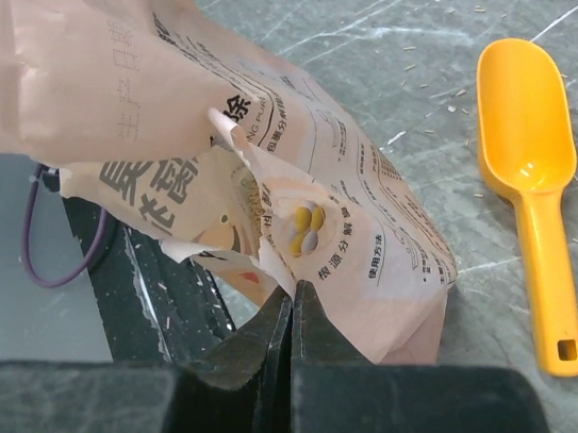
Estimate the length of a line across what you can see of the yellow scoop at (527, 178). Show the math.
Physical span ≈ 20.8 cm
Edges: (522, 40), (535, 342)
Apparent span = √((535 - 522)² + (342 - 40)²) = 302 px
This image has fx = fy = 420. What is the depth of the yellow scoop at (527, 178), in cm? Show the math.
Distance from the camera = focal length × physical span / apparent span = 420 × 20.8 / 302 = 28.9 cm
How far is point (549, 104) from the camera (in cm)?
28.2
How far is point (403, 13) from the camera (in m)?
0.41
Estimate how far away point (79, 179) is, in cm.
12.0
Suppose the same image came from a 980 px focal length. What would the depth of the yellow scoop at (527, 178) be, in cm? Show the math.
Distance from the camera = focal length × physical span / apparent span = 980 × 20.8 / 302 = 67.5 cm
